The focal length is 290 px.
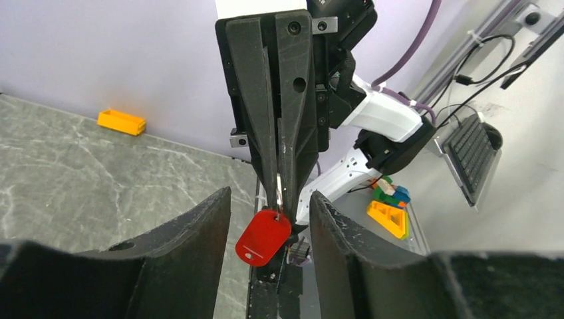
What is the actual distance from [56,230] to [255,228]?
58.6cm

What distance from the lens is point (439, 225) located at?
1389 millimetres

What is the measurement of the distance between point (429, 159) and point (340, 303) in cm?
115.0

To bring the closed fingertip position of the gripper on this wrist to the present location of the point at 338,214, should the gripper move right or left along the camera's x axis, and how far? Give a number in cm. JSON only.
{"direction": "right", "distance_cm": 2.7}

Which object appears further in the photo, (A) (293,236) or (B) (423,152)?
(B) (423,152)

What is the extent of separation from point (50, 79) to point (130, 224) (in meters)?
0.437

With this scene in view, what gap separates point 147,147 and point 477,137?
0.884m

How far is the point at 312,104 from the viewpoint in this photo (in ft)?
0.653

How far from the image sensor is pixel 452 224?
1387mm

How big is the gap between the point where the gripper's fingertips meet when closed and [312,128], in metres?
0.075

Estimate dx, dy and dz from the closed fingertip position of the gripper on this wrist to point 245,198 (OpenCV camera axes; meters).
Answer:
(-0.090, 0.083, 0.630)

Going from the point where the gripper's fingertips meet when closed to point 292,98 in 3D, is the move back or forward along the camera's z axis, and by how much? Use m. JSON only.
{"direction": "forward", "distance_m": 0.023}

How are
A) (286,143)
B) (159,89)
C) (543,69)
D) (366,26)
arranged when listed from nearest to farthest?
(286,143), (366,26), (159,89), (543,69)

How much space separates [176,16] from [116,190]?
408mm

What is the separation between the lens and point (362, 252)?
7.2 cm

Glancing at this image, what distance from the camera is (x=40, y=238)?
1.744ft

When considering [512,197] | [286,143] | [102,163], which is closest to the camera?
[286,143]

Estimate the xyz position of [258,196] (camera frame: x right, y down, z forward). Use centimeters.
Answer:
(-6.3, 9.8, 80.0)

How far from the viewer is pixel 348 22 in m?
0.251

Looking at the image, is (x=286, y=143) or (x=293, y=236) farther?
(x=293, y=236)

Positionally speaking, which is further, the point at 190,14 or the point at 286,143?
the point at 190,14

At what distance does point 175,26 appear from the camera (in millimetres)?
625

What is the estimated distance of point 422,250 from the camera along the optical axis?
914 millimetres

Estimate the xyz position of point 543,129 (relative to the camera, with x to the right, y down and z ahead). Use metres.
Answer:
(0.936, -0.115, 1.015)

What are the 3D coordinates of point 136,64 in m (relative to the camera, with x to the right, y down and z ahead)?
(-0.350, -0.233, 0.687)

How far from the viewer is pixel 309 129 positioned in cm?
20.2

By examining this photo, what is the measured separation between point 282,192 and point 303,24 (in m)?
0.099
